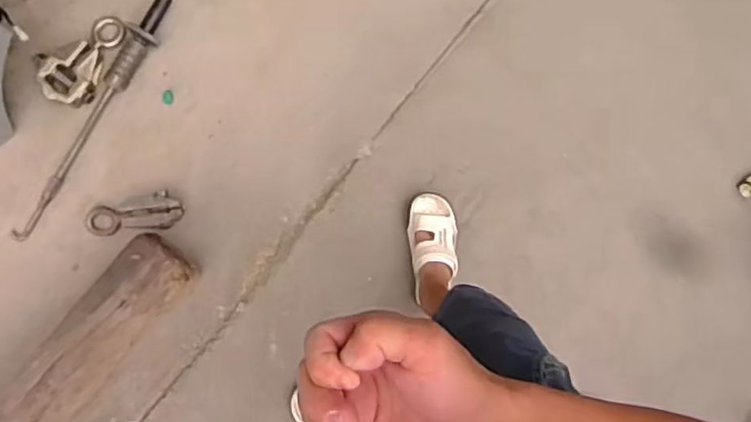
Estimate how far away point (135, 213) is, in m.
1.294
